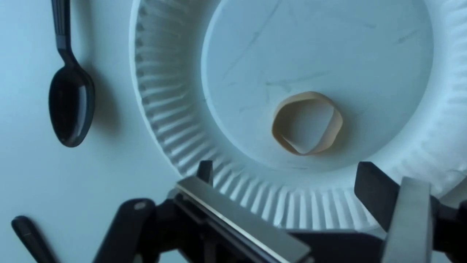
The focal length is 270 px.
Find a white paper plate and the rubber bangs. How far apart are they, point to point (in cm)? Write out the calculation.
White paper plate: at (160, 98), depth ≈ 18.3 cm
Rubber bangs: at (333, 133), depth ≈ 17.7 cm
Gap across the image ≈ 11.9 cm
Depth gap = 18.3 - 17.7 = 0.6 cm
Distance = sqrt(gap across the image^2 + depth gap^2) = sqrt(11.9^2 + 0.6^2) = 11.9 cm
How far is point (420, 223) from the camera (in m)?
0.09
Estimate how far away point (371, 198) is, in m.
0.14
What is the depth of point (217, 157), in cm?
19.6
